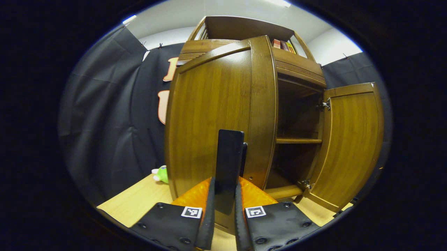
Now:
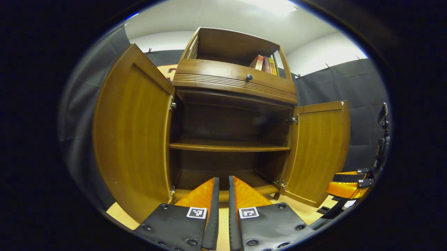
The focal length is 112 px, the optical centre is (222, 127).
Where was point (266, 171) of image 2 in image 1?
[291, 168]
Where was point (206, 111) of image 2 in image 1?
hidden
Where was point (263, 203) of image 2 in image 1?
on the gripper
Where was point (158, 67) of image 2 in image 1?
[170, 59]
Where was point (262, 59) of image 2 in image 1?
[279, 43]
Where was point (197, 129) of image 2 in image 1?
hidden
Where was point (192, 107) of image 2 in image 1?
hidden
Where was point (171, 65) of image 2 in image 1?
hidden
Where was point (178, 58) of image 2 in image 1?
hidden
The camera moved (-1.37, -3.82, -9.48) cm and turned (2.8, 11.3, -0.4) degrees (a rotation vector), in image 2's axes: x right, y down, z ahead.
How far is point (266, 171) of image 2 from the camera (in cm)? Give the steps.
In image 1: (291, 168)
Lens distortion: too large to triangulate
Estimated depth ≈ 65.3 cm
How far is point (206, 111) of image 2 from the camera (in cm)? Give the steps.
In image 1: hidden, so can't triangulate
Estimated depth ≈ 71.6 cm
